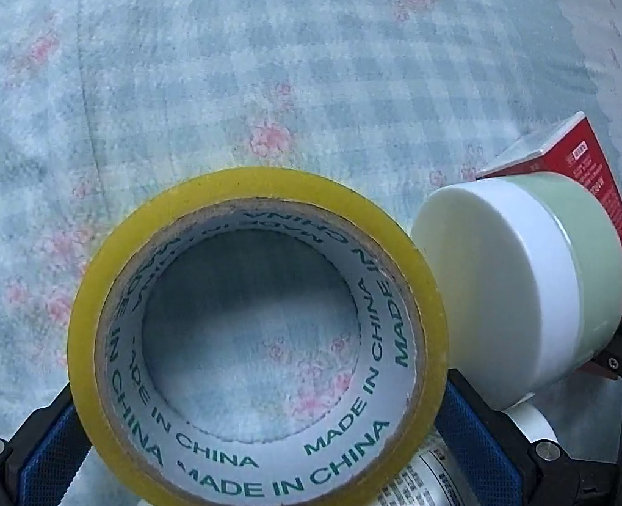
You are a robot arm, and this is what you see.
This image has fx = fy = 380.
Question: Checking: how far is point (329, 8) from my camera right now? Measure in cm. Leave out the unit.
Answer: 12.6

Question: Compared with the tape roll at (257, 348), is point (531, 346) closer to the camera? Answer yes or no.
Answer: Yes

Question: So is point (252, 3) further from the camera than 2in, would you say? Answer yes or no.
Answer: Yes

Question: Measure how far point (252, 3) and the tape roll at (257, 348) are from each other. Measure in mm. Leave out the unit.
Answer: 126

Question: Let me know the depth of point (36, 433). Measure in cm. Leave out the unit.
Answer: 6.3

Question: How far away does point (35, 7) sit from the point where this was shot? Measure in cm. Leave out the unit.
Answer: 9.9

